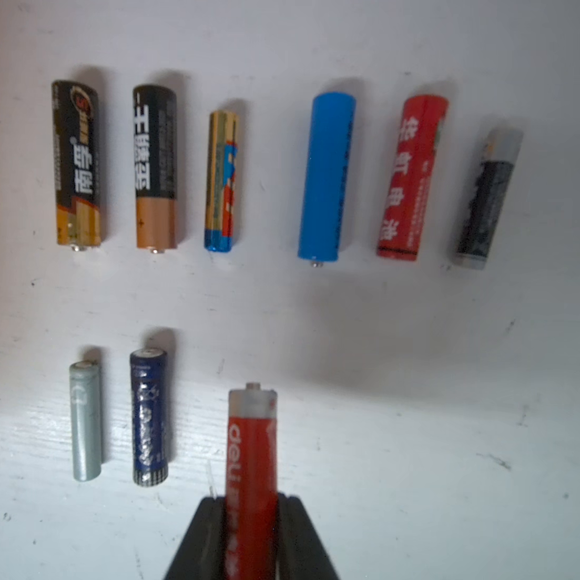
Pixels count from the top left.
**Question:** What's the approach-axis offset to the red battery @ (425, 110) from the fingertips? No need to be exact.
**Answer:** Roughly 2in.

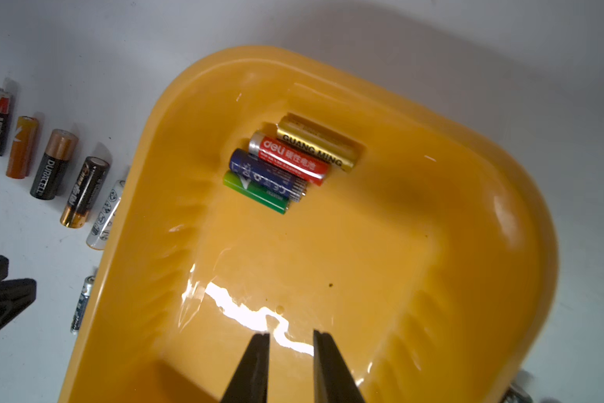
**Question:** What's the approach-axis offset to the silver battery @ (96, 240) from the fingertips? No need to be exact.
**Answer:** Roughly 4in.

